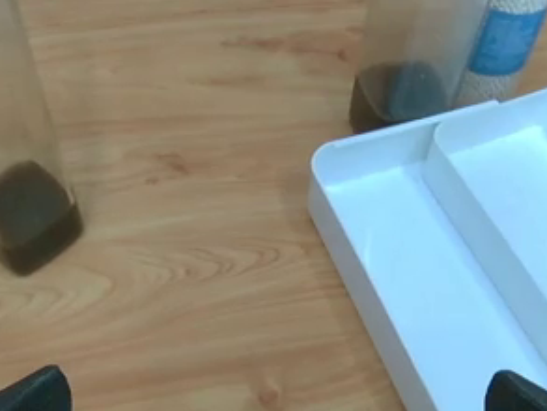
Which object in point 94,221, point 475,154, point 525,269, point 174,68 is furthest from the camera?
point 174,68

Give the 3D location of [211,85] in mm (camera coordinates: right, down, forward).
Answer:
(-44, -85, 535)

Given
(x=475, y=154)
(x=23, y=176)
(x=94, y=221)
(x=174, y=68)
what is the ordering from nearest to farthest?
(x=23, y=176)
(x=94, y=221)
(x=475, y=154)
(x=174, y=68)

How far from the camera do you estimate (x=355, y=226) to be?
0.460 metres

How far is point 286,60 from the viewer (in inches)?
21.76

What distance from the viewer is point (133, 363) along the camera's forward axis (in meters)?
0.402

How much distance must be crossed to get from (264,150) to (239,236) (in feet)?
0.237

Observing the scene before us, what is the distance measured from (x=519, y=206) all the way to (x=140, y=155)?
9.88 inches

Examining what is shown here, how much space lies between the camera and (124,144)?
1.634 ft

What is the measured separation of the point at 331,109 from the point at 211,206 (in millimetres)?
119

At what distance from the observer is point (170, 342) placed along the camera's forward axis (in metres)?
0.411

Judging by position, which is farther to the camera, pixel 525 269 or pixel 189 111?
pixel 189 111

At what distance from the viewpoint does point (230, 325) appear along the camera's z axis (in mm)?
419

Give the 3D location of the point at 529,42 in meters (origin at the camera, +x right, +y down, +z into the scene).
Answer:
(0.165, -0.104, 0.481)

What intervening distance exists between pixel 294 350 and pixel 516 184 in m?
0.192

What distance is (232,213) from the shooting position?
0.468m

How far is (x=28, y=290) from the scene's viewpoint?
1.404 ft

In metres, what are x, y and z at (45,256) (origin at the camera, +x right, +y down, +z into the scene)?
(-0.135, 0.031, 0.432)

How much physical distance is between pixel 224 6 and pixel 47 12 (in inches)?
5.32

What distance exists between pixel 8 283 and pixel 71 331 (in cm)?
5.2

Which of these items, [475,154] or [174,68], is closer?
[475,154]

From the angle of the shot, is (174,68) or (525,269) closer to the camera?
(525,269)

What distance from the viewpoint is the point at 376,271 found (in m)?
0.441
